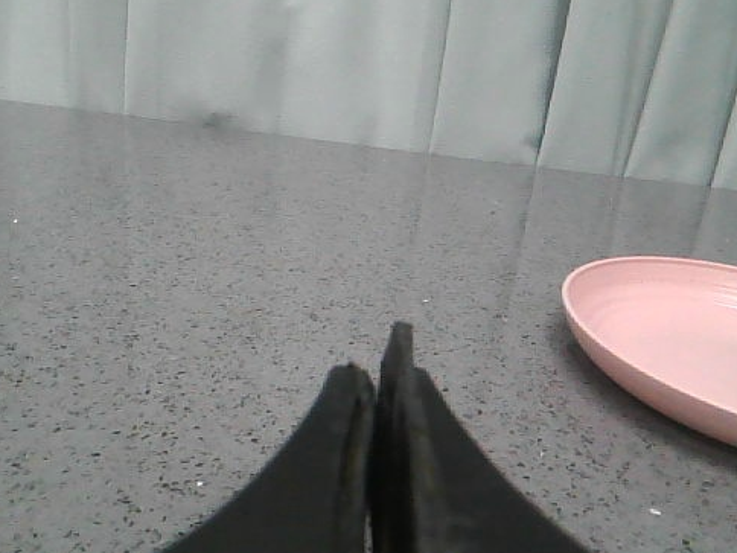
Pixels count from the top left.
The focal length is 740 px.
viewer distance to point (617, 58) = 73.9 cm
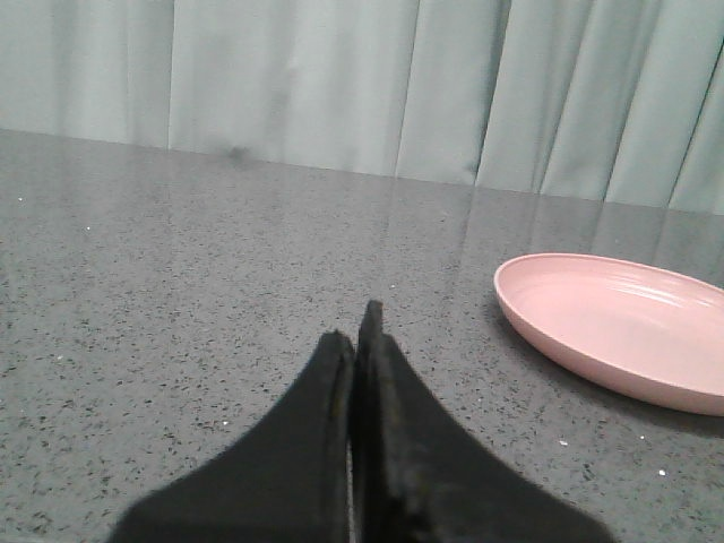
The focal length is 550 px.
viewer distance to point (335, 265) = 45.0 cm
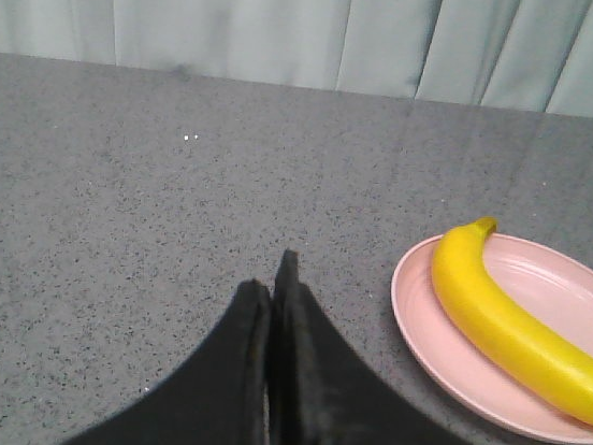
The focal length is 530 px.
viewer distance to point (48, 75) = 70.4 cm
